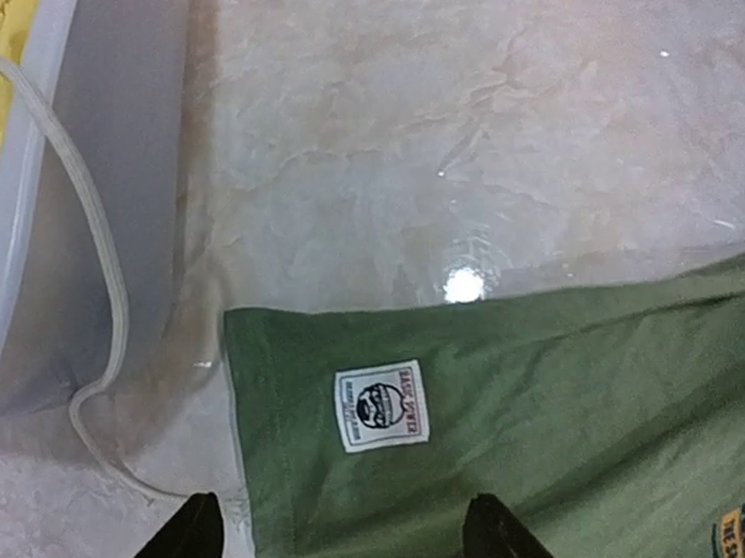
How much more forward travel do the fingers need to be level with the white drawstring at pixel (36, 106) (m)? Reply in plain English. Looking down the gripper's axis, the fingertips are behind the white drawstring at pixel (36, 106) by 0.060 m.
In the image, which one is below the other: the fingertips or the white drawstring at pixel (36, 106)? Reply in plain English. The fingertips appear below the white drawstring at pixel (36, 106) in the image.
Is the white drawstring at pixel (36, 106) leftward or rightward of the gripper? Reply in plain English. The white drawstring at pixel (36, 106) is positioned to the gripper's left.
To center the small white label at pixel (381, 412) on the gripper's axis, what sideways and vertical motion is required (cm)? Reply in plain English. The alignment correction needed for the small white label at pixel (381, 412) in the gripper frame is 1.9 cm to the right and 7.2 cm down.
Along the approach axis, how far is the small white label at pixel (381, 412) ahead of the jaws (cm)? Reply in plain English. Along the gripper's pointing direction, the small white label at pixel (381, 412) lies ahead of the fingertips by 11.6 cm.
